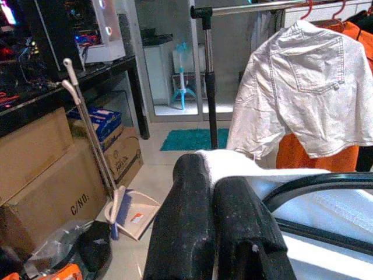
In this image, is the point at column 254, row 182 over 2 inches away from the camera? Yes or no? yes
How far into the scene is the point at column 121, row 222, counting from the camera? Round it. approximately 44 inches
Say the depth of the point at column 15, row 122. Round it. approximately 32 inches
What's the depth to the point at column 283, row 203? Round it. approximately 4 inches
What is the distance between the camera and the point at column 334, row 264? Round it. approximately 4 inches
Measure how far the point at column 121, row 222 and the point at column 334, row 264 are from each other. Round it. approximately 45 inches
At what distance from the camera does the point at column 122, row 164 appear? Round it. approximately 53 inches
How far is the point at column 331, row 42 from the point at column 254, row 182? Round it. approximately 32 inches
